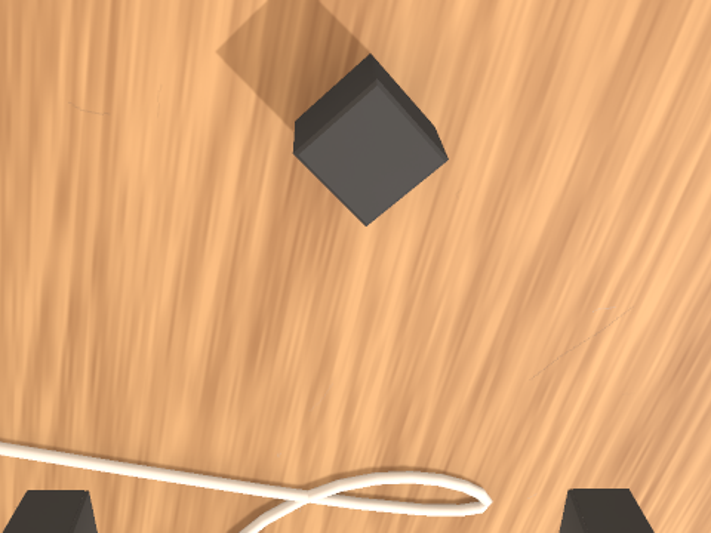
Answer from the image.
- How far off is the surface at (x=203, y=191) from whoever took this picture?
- 33.2 centimetres
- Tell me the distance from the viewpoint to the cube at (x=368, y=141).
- 28.1 centimetres
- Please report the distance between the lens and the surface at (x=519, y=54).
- 31.0 centimetres
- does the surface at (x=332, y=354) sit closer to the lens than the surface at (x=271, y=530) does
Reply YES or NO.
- YES
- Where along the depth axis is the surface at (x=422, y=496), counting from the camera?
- 42.7 centimetres
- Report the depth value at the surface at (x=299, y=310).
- 36.4 centimetres
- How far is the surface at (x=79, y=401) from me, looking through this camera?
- 38.4 centimetres
